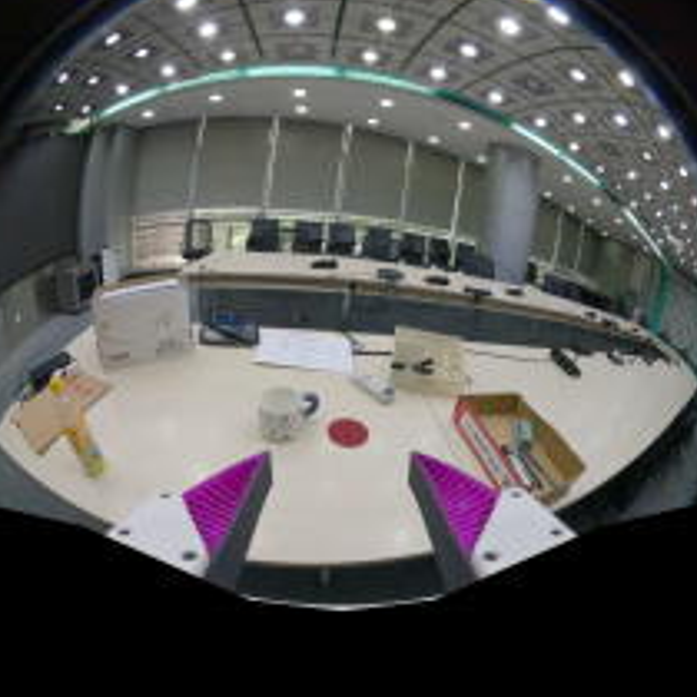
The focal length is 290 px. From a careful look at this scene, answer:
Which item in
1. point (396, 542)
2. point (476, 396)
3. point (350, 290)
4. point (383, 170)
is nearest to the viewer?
point (396, 542)

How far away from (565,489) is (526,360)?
750mm

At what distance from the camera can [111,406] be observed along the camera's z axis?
534 mm

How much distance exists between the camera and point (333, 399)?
2.370 feet

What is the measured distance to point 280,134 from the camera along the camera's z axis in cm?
407.5

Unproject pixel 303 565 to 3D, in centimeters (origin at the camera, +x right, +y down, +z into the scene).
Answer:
(-6.7, 33.4, 34.7)

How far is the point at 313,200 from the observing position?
4908 millimetres

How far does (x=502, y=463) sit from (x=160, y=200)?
5818 mm

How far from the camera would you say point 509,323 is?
2570 mm

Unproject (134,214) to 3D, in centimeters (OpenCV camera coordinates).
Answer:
(-394.6, -249.5, 379.2)

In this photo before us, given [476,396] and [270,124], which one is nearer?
[476,396]

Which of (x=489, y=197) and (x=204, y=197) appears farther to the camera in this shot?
(x=204, y=197)

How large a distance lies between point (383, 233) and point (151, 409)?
200.46 inches

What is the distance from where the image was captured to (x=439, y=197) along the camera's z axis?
218.96 inches

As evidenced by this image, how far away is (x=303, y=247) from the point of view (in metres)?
4.70

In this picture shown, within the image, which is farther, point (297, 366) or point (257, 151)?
point (257, 151)

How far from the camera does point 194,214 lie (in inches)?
168.74

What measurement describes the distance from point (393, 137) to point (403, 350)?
5.76m

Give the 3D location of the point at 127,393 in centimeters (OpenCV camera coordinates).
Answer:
(-58.2, 11.9, 59.4)

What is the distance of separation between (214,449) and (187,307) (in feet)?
1.49

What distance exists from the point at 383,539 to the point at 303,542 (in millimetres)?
127

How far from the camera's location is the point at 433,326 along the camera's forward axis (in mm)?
2378

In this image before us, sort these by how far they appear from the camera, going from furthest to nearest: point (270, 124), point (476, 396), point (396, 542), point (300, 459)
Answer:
point (270, 124), point (476, 396), point (300, 459), point (396, 542)
